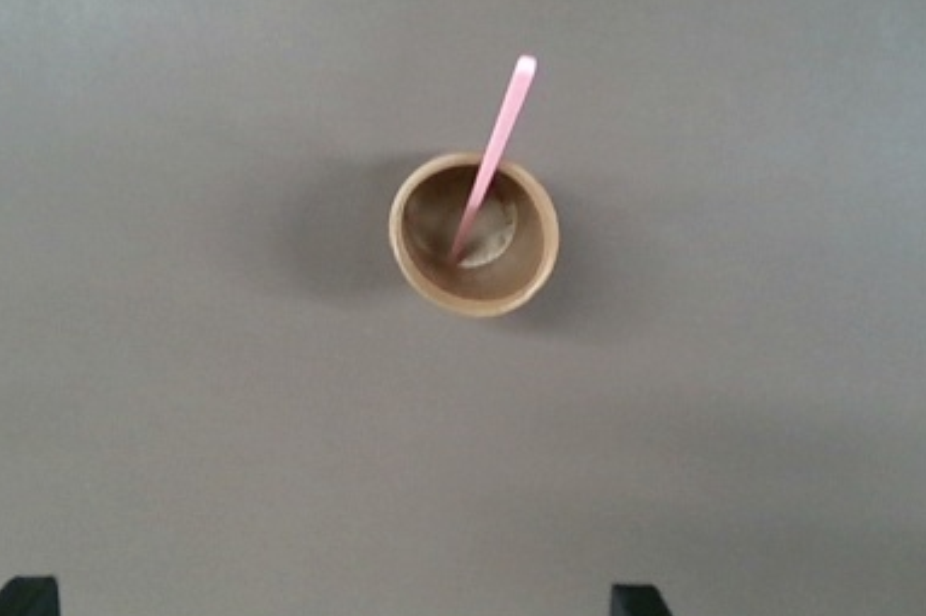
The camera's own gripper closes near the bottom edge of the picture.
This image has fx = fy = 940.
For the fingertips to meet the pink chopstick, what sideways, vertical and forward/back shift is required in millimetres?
62 mm to the right, 113 mm up, 228 mm forward
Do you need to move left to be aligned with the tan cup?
no
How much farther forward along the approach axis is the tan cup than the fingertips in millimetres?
about 344 mm
